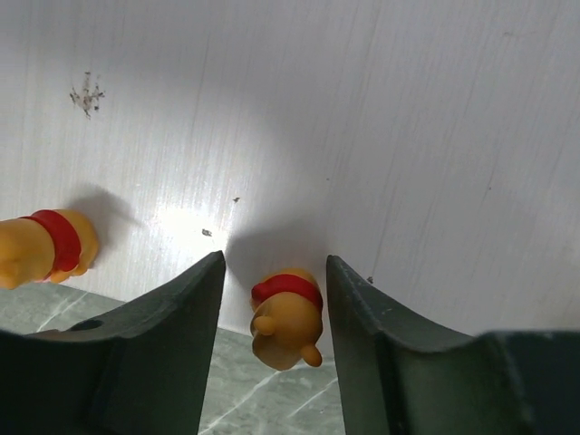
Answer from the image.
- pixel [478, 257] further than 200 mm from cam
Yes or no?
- No.
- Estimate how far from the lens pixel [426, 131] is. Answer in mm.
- Roughly 140 mm.
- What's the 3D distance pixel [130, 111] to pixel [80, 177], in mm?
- Roughly 39 mm.
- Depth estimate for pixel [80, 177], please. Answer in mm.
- Roughly 161 mm.
